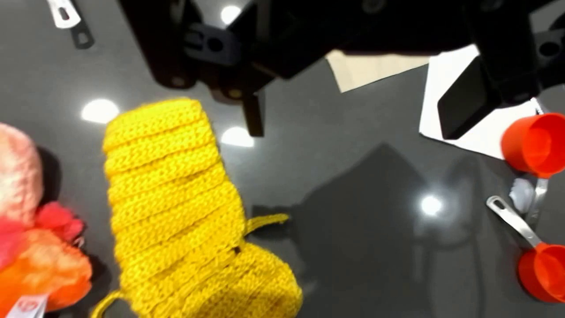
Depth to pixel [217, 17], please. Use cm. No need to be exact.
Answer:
Approx. 30 cm
